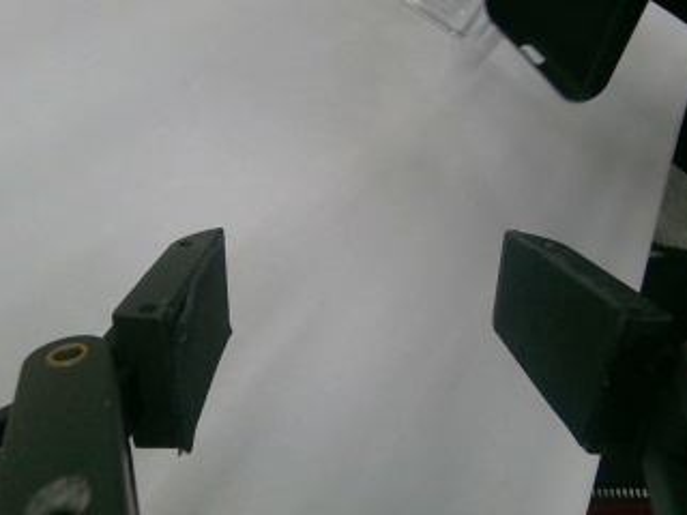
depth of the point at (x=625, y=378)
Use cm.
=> 7.2 centimetres from the camera.
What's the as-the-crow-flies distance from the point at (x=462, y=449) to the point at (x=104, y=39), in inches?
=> Around 9.6 inches, point to point.
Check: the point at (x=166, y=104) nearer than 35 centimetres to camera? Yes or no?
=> Yes.
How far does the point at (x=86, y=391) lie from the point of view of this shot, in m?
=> Maybe 0.060 metres.
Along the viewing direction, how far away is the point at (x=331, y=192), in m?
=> It's about 0.218 metres away.
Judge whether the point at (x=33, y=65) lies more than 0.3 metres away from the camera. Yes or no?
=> No.
